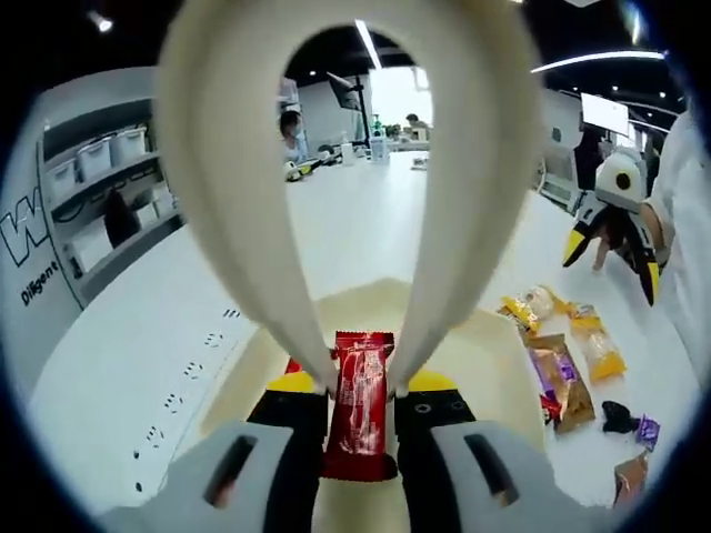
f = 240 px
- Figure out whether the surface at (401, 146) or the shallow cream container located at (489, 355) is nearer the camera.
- the shallow cream container located at (489, 355)
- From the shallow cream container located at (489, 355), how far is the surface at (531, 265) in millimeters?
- 172 mm
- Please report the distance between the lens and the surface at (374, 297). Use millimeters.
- 201 mm
